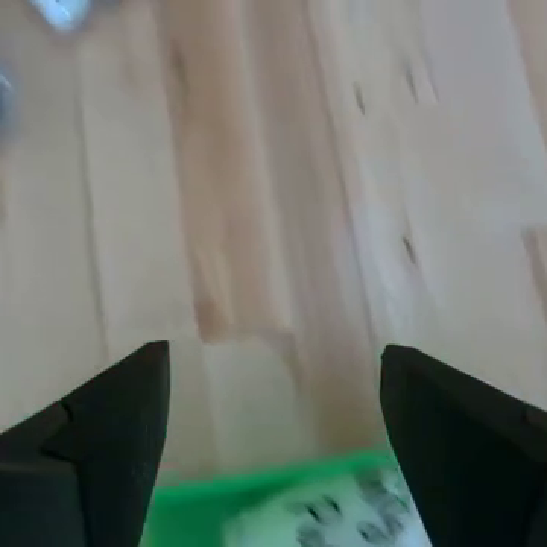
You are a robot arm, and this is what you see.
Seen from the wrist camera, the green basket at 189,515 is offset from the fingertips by 0.028 m to the left.
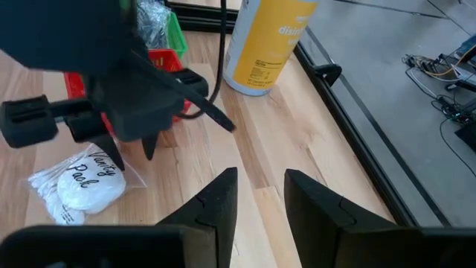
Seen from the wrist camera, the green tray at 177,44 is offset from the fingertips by 0.115 m to the left.
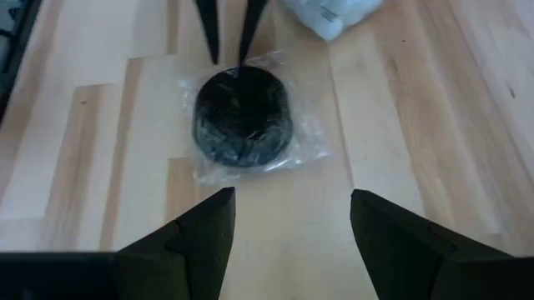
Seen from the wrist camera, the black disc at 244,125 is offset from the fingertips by 0.028 m to the left.
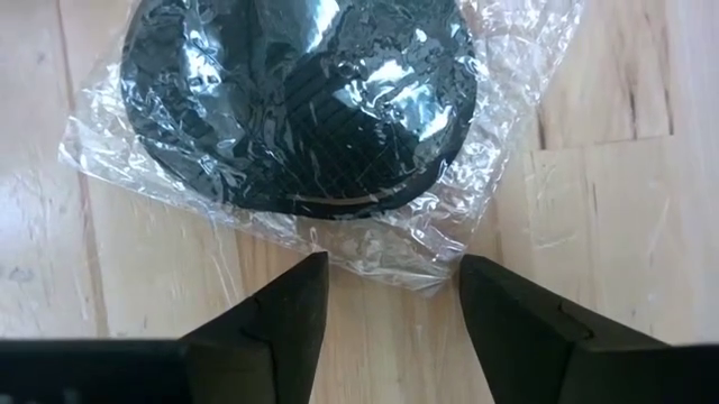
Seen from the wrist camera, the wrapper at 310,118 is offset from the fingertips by 0.023 m to the left.
